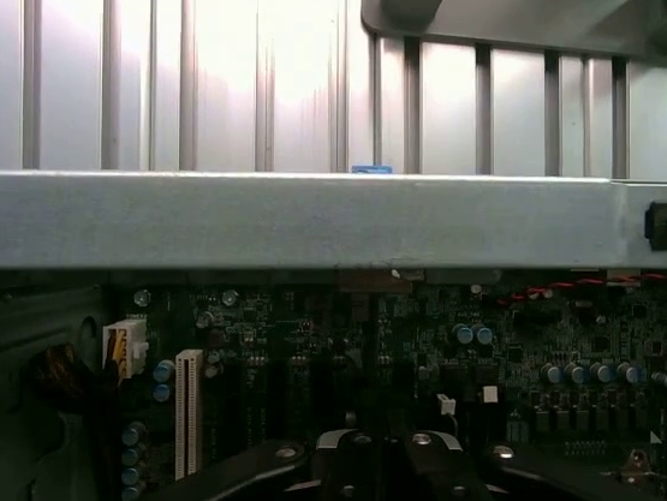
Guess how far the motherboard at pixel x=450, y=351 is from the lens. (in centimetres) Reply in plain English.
The motherboard at pixel x=450, y=351 lies at roughly 23.4 centimeters from the camera.
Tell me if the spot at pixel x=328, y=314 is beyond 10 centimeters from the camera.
Yes
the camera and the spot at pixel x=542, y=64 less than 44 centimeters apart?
Yes
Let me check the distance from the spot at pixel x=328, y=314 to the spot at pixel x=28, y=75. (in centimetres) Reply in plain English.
The Euclidean distance from the spot at pixel x=328, y=314 to the spot at pixel x=28, y=75 measures 19.6 centimeters.
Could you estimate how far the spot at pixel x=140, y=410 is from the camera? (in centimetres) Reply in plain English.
From where the picture was taken, the spot at pixel x=140, y=410 is about 22.8 centimeters away.
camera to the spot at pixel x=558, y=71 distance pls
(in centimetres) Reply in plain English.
The distance from the camera to the spot at pixel x=558, y=71 is 25.9 centimeters.
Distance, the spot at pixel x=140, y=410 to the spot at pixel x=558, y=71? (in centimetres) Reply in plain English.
The actual distance between the spot at pixel x=140, y=410 and the spot at pixel x=558, y=71 is close to 28.3 centimeters.
